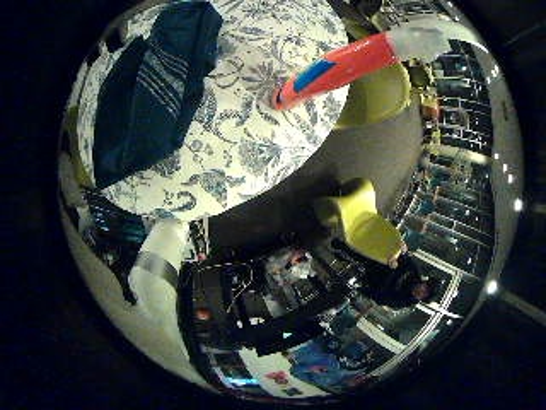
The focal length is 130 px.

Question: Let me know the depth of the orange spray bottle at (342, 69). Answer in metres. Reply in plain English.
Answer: Roughly 0.102 m from the viewpoint.

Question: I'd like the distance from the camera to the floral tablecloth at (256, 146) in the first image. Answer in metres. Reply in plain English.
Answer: The camera is 0.251 m from the floral tablecloth at (256, 146) in the first image.

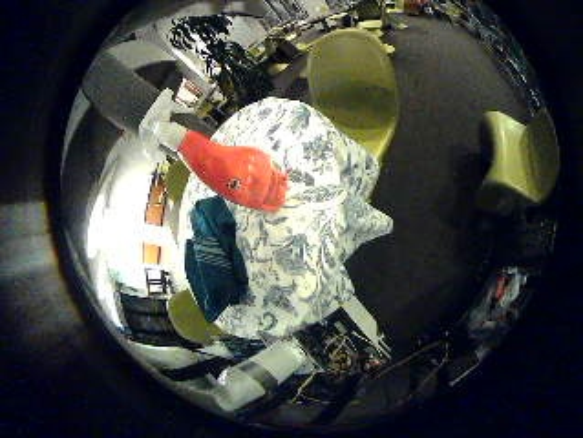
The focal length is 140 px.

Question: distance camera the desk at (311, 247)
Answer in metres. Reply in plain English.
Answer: It's about 0.260 m away.

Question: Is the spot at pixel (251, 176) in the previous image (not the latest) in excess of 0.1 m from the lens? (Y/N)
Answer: Y

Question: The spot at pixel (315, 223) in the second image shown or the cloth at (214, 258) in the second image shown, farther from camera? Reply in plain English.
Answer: Looks like the cloth at (214, 258) in the second image shown.

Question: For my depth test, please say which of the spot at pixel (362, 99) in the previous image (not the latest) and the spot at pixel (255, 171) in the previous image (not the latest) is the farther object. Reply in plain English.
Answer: The spot at pixel (362, 99) in the previous image (not the latest) is further.

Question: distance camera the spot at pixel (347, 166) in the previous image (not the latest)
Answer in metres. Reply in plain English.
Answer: Around 1.680 m.

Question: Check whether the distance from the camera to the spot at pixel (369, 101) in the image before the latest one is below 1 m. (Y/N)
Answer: Y

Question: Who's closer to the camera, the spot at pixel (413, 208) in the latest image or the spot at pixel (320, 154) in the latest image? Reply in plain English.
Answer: The spot at pixel (320, 154) in the latest image is nearer.

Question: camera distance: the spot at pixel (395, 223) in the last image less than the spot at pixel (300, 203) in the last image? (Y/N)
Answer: N

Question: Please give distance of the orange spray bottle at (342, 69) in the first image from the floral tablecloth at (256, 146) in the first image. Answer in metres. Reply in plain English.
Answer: 0.199 m or so.

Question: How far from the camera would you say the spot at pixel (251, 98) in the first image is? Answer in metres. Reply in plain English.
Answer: The depth is 0.225 m.

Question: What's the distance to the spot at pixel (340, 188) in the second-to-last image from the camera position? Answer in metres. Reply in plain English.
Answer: Looks like 1.668 m.

